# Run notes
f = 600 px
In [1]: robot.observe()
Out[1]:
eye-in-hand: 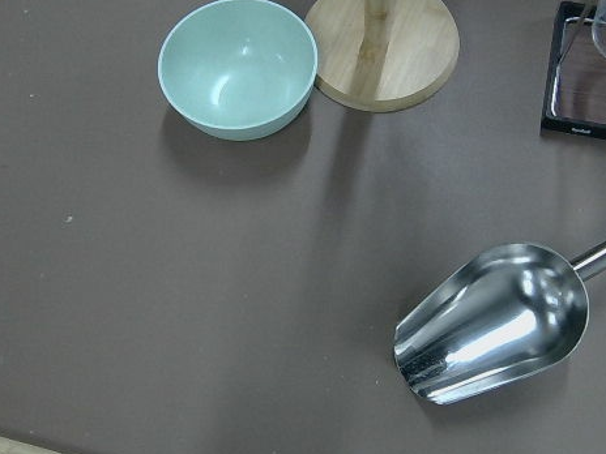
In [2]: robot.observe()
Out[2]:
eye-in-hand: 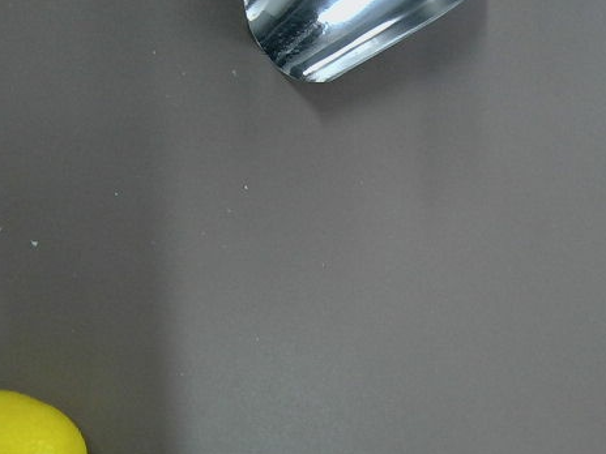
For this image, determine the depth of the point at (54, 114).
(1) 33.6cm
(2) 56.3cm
(1) 33.6cm
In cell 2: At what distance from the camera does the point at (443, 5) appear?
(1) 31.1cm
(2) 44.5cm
(1) 31.1cm
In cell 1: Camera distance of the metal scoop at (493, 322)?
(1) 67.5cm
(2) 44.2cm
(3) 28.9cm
(2) 44.2cm
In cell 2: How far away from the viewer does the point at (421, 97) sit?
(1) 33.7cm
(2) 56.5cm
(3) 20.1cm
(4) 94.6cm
(1) 33.7cm
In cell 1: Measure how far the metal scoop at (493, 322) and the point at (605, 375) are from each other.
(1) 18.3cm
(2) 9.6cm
(2) 9.6cm
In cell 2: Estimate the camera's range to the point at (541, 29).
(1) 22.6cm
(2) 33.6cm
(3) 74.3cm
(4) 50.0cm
(2) 33.6cm
